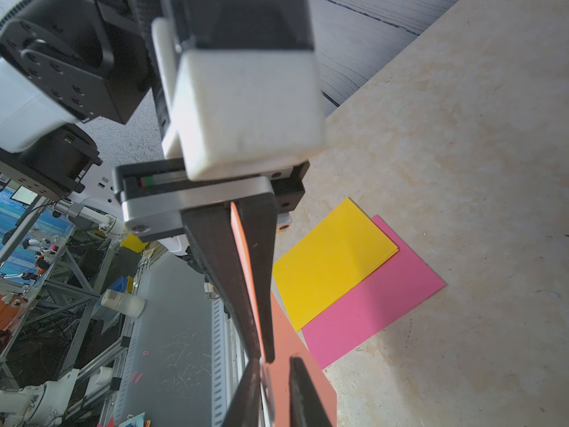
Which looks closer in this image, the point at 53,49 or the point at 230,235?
the point at 230,235

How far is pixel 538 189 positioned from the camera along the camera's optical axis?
301 mm

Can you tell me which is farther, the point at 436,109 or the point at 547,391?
the point at 436,109

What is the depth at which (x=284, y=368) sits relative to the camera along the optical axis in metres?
0.114

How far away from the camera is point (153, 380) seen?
545 mm

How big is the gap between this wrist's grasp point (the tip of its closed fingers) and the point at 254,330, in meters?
0.020

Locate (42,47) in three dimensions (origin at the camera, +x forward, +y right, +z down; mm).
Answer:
(142, -144, -91)

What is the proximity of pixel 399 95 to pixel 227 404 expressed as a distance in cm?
64.6

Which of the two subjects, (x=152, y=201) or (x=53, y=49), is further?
(x=53, y=49)

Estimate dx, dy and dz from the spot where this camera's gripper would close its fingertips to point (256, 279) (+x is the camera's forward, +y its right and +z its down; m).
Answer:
(0.017, -0.010, -0.027)

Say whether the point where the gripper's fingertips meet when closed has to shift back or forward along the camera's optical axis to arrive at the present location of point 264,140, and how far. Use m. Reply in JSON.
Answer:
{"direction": "back", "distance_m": 0.038}

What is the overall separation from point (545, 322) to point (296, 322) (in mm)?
294

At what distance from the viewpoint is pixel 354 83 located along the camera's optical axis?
64.1 centimetres

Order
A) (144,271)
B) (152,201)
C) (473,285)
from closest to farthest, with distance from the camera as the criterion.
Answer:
1. (152,201)
2. (473,285)
3. (144,271)

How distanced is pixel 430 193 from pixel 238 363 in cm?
42.2

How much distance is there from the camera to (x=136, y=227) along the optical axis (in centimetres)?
10.6

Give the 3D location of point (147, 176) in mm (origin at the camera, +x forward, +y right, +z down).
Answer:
(111, -65, -16)

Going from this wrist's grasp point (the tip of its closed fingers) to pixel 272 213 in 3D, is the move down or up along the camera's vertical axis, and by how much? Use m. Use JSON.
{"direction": "up", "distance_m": 0.055}

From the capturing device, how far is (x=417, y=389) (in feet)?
0.881

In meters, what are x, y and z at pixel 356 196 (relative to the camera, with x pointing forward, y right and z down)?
(0.459, 0.135, -0.028)

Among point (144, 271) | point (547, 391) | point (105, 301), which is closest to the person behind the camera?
point (547, 391)

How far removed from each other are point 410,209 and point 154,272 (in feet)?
2.708

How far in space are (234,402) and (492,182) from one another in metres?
0.406

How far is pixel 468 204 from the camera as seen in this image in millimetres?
338

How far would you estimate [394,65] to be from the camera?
1.923 feet

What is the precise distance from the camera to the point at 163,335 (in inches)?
24.09

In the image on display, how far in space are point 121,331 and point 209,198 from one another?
3.042 feet
